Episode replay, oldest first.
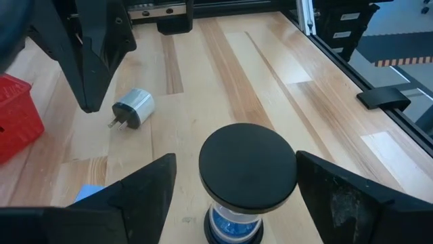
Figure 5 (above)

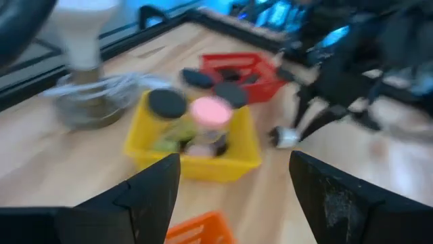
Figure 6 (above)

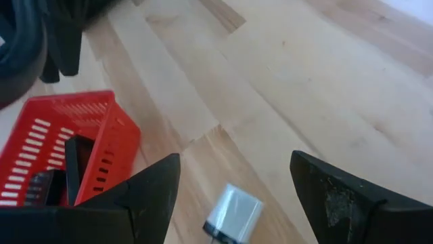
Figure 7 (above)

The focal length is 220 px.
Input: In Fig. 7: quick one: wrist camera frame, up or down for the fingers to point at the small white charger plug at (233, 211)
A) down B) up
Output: A)
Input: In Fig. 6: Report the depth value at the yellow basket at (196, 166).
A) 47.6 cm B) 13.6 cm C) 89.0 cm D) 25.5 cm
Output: D)
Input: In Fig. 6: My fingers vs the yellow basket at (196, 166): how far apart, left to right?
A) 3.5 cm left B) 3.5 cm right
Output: A)
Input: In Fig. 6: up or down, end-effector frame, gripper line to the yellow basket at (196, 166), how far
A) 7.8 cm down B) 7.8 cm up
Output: A)
